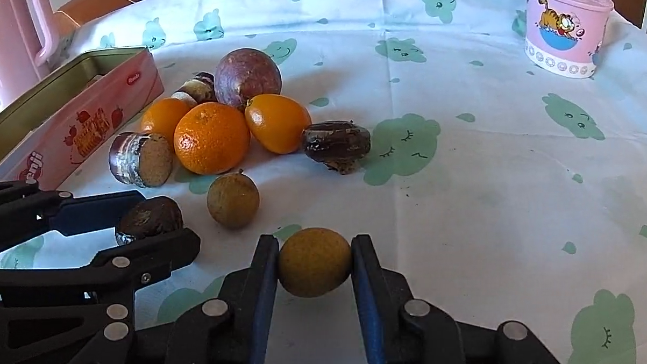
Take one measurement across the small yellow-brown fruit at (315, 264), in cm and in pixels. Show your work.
True span ≈ 2.4 cm
Endpoints: (315, 227), (315, 297)
Span in the image = 297 - 227 = 70 px
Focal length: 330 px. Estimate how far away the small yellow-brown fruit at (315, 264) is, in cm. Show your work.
Depth = focal length · true span / span in the image = 330 · 2.4 / 70 = 11.3 cm
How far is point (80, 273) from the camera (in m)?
0.087
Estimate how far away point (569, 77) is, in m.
0.244
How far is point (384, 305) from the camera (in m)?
0.076
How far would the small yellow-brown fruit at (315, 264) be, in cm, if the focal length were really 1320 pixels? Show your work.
Depth = focal length · true span / span in the image = 1320 · 2.4 / 70 = 45.3 cm
